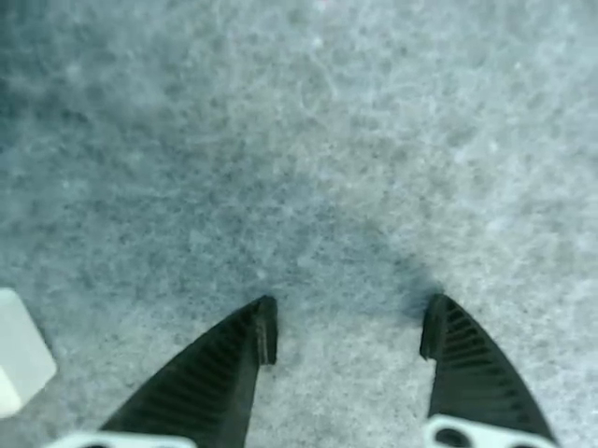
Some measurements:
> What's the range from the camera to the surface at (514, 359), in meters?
The camera is 0.122 m from the surface at (514, 359).
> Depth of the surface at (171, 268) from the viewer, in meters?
0.114 m.
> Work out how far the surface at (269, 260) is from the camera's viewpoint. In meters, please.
Estimated at 0.113 m.
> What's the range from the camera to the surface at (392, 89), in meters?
0.099 m from the camera.
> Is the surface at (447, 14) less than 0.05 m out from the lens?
no
